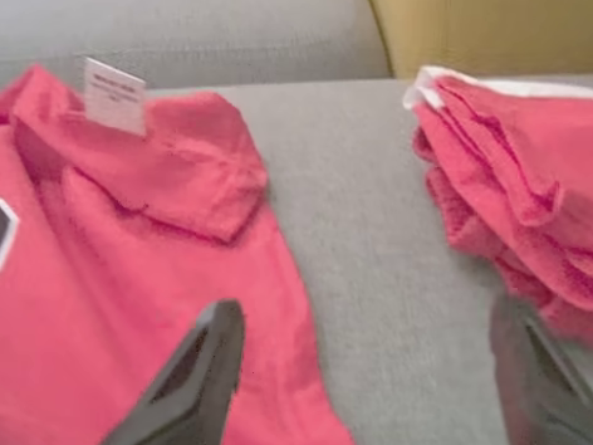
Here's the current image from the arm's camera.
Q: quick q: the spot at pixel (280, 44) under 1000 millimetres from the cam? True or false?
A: True.
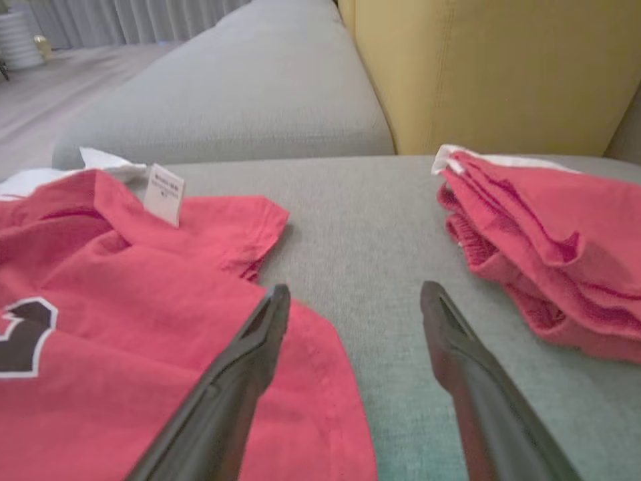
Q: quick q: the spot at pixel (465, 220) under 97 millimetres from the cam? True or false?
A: False.
